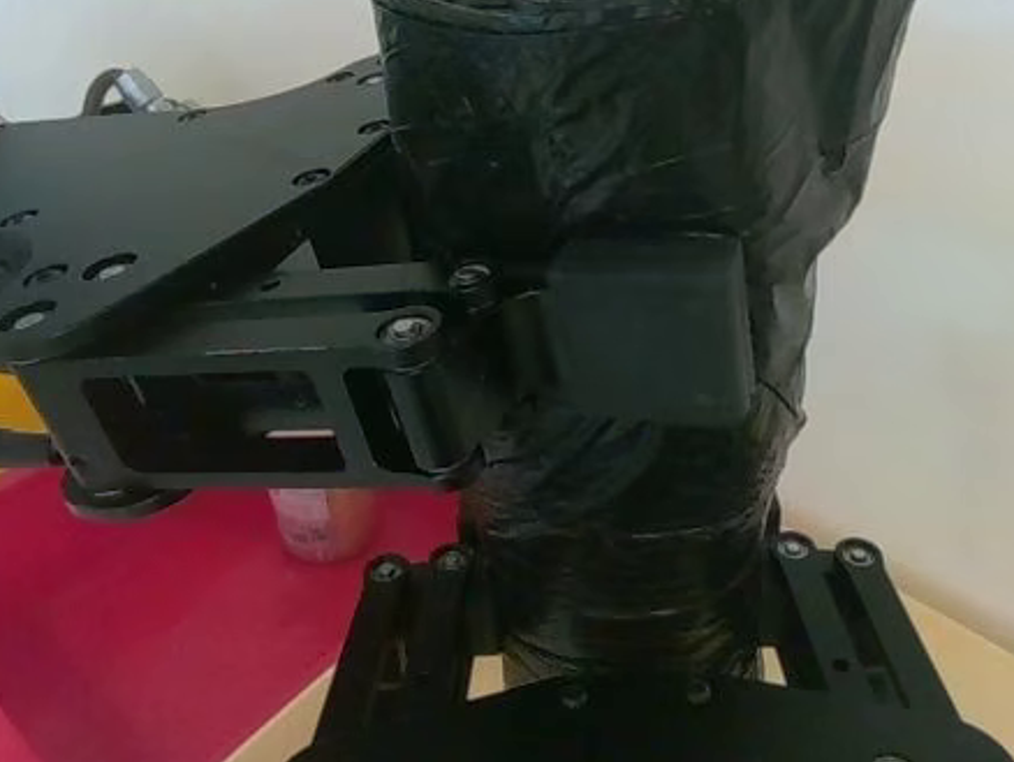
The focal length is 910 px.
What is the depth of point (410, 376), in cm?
9.3
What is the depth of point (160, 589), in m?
0.40
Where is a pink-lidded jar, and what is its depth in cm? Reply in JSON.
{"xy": [327, 526], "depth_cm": 40.5}
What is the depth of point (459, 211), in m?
0.10
